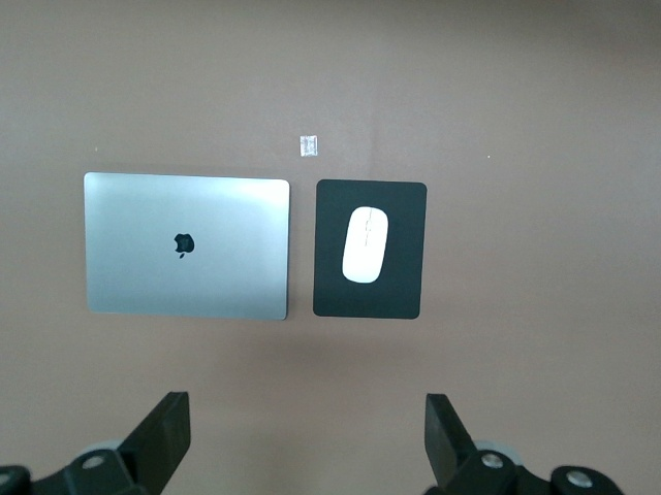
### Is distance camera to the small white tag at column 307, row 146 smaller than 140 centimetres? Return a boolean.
True

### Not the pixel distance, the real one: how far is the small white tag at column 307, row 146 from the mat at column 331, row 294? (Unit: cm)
Somewhere around 22 centimetres.

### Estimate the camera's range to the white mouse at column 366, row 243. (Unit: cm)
Close to 60 centimetres.

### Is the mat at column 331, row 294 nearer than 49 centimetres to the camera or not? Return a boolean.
False

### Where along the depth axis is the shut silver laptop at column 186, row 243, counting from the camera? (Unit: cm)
I'd say 59 centimetres.

